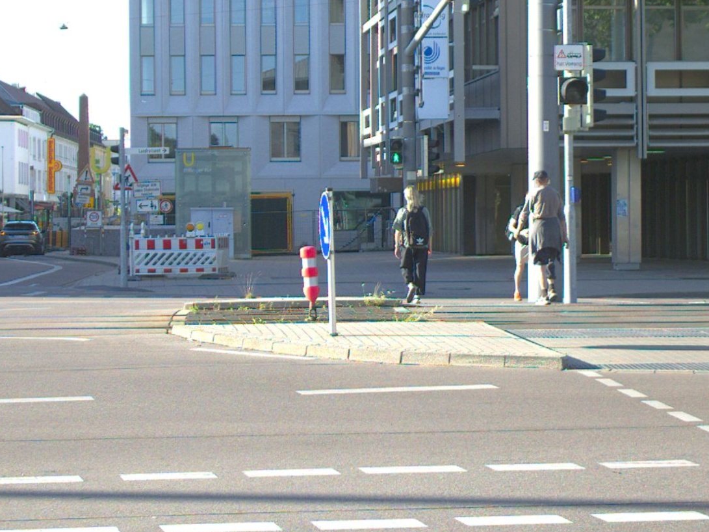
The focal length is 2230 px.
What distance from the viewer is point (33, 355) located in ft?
63.2

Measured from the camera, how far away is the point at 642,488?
11566mm

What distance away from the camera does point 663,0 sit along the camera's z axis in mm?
54648

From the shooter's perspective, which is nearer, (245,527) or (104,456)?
(245,527)

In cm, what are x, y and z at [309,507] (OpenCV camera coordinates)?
(-22, 116, 1076)

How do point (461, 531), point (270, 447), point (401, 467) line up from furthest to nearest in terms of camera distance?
point (270, 447) > point (401, 467) > point (461, 531)

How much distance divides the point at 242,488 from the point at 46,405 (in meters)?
4.11

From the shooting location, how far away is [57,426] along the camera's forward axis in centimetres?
1406

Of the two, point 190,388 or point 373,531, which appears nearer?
point 373,531

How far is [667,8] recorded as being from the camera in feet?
180

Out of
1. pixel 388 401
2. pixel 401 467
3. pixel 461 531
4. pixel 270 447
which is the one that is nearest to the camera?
pixel 461 531

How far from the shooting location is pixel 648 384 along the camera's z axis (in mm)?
16649

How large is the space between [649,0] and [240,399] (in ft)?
137

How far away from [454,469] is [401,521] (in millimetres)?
1799

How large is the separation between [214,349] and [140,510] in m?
9.04

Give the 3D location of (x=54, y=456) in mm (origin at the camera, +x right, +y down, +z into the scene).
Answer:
(-1702, 1076, 12651)

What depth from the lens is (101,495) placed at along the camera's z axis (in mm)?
11141

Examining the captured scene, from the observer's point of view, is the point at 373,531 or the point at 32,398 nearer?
the point at 373,531

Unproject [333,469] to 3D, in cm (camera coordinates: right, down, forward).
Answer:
(-12, 110, 1218)

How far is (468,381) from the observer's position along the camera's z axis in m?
17.0

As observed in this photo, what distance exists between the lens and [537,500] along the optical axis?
11081 mm

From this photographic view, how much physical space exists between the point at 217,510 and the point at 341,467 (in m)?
1.77

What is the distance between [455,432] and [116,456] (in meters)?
2.30
